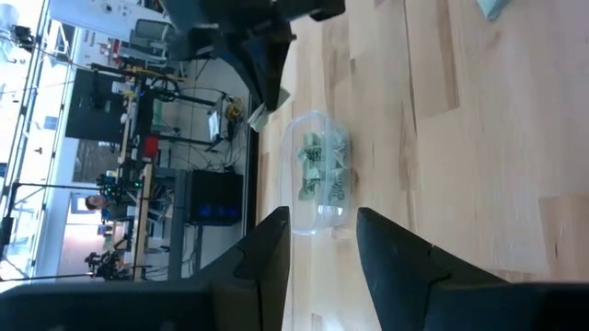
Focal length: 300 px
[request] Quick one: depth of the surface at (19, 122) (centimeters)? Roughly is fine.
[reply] 352 cm.
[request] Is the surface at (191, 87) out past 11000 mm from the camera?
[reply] No.
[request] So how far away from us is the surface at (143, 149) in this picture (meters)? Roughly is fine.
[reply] 3.50 m.
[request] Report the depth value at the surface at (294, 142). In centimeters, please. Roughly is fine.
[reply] 48 cm.
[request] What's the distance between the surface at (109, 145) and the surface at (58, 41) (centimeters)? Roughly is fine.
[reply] 168 cm.
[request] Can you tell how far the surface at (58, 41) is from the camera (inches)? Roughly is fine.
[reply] 156 in.
